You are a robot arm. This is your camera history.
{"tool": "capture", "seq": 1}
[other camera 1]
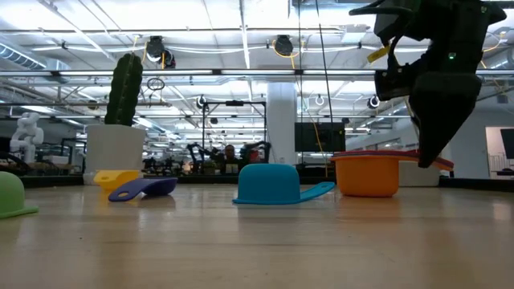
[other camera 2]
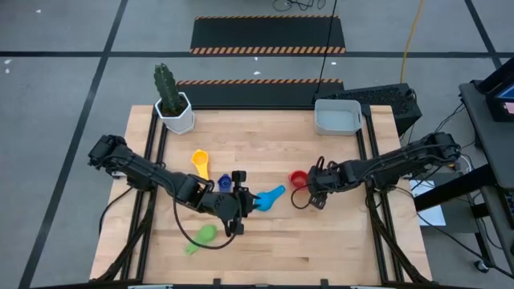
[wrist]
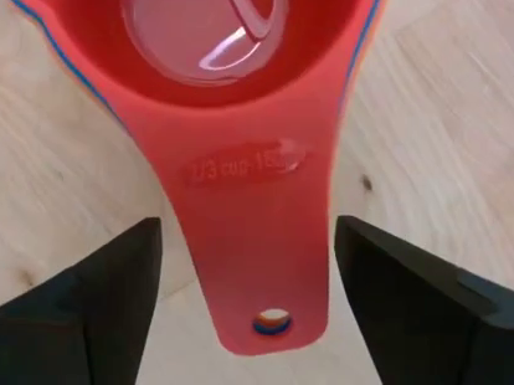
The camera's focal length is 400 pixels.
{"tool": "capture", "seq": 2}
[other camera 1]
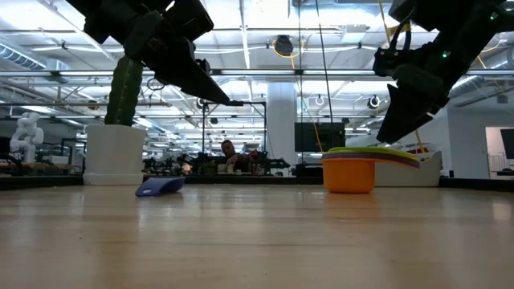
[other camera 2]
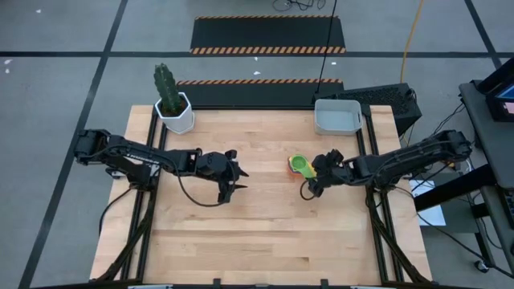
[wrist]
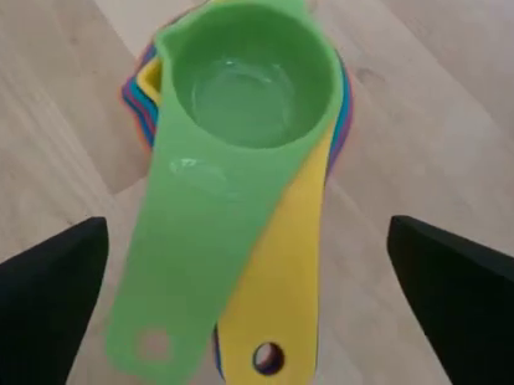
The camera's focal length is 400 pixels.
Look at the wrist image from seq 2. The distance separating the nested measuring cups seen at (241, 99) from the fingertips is 6 centimeters.
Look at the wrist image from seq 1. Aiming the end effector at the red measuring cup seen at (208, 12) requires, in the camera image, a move up.
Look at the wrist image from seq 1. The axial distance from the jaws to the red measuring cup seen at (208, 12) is 3 centimeters.
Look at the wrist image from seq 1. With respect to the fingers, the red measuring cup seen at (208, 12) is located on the left.
